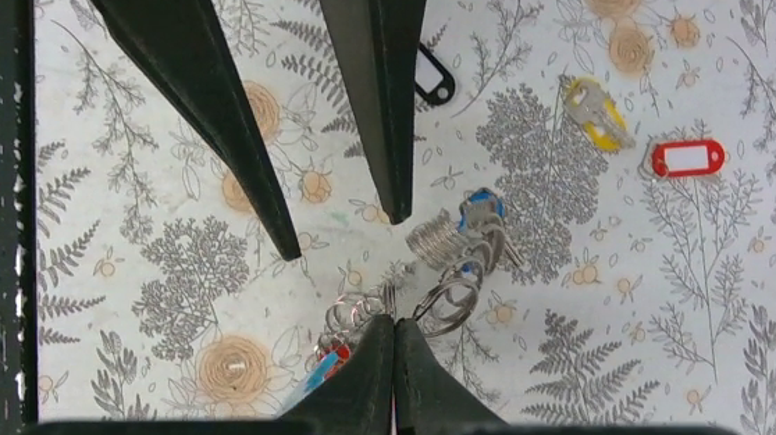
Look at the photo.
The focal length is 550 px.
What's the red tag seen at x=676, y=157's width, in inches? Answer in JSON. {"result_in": 0.9}
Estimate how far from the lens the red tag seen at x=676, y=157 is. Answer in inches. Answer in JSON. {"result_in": 13.3}
